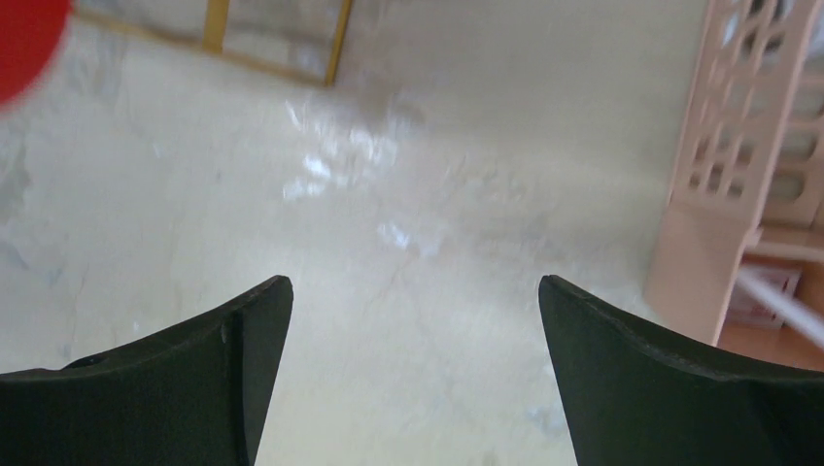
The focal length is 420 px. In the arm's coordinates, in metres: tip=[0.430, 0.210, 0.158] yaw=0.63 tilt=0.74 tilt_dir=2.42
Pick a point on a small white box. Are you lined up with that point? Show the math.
Small white box: pixel (747, 313)
Where the gripper would land, going straight down: (457, 226)
Gap right in the picture ≈ 0.177 m
Gap up in the picture ≈ -0.045 m
Picture right, in the arm's axes = (cos(yaw), sin(yaw)) = (cos(0.63), sin(0.63)) = (0.808, 0.589)
Picture up, in the arm's axes = (-sin(yaw), cos(yaw)) = (-0.589, 0.808)
Move = gap right × picture right + gap up × picture up = 0.177 × (0.808, 0.589) + (-0.045) × (-0.589, 0.808) = (0.170, 0.068) m
Target = tip + move = (0.430, 0.210) + (0.170, 0.068) = (0.600, 0.278) m
Distance to move = √(0.170² + 0.068²) = 0.183 m
Lined up (within 0.02 m)? 0.183 ≥ 0.02, so no
